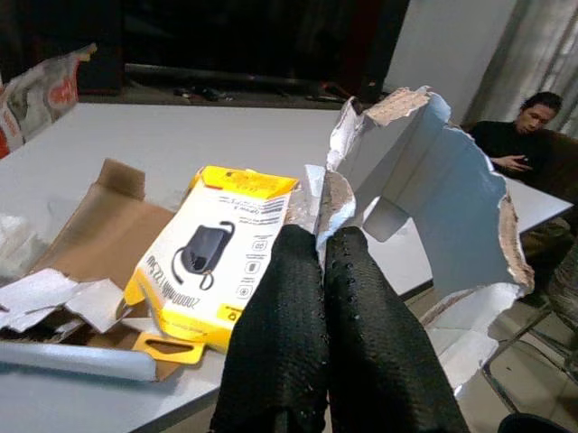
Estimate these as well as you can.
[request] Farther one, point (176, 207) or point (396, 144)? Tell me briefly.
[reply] point (176, 207)
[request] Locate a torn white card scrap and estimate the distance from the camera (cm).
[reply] (433, 199), 16 centimeters
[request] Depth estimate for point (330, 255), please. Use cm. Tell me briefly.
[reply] Estimated at 8 centimeters.
